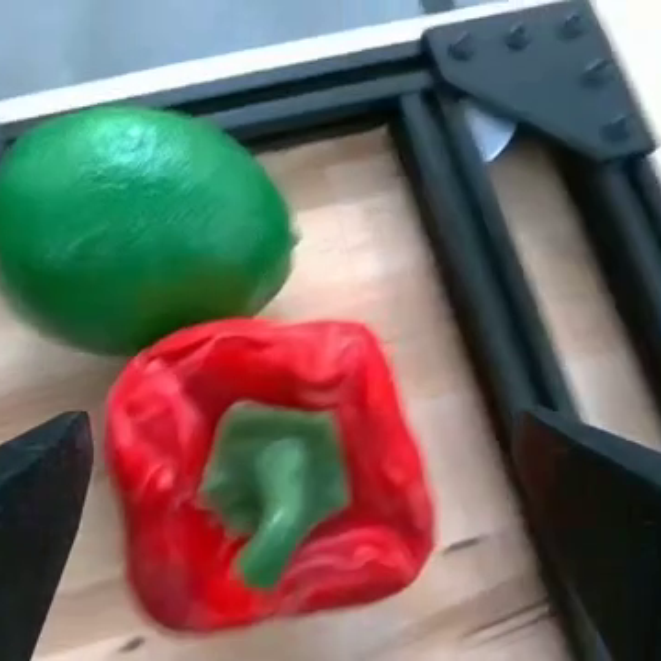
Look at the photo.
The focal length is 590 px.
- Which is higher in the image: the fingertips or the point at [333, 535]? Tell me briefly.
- In the image, the fingertips appear higher than the point at [333, 535].
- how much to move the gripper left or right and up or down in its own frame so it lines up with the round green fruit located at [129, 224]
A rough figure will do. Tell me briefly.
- It's 2 inches to the left and 1 inch up.
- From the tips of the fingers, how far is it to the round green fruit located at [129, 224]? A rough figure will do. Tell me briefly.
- Looks like 3 inches.
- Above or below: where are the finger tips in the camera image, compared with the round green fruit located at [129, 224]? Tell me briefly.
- In the camera image, the finger tips are below the round green fruit located at [129, 224].
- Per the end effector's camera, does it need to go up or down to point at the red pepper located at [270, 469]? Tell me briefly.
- Camera frame says down.
